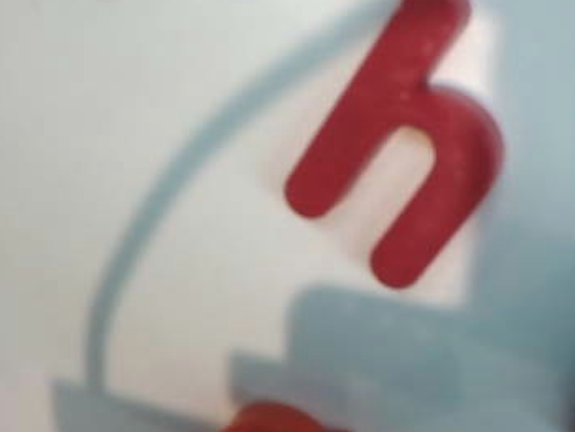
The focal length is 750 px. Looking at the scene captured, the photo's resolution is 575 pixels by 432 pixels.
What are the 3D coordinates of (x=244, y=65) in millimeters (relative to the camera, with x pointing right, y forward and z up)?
(-5, 96, 19)

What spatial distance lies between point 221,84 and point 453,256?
3.7cm

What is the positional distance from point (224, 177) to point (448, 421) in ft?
0.145

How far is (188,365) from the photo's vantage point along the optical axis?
0.113m

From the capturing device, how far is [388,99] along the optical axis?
84 mm

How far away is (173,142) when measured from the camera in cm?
10.4

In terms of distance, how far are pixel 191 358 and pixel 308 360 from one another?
20mm

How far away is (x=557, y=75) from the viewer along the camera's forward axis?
0.081 metres

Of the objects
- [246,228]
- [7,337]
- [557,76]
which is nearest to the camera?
[557,76]

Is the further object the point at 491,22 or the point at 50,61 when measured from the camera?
the point at 50,61

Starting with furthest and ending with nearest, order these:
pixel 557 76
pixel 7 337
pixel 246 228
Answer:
pixel 7 337
pixel 246 228
pixel 557 76

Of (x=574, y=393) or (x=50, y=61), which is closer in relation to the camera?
(x=574, y=393)

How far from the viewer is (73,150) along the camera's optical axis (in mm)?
112

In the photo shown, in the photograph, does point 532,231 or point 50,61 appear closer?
point 532,231

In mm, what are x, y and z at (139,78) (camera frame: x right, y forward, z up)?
(-20, 104, 19)

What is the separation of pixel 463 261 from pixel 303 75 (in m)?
0.030

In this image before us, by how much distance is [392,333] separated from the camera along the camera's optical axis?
9.7 cm

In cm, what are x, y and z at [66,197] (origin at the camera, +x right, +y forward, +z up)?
(-3.3, 11.5, 0.3)

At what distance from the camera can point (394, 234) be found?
8.8 centimetres

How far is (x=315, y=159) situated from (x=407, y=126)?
0.48 inches

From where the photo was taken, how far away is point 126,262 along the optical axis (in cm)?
11.3

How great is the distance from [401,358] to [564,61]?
0.138 feet

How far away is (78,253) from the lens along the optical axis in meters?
0.117
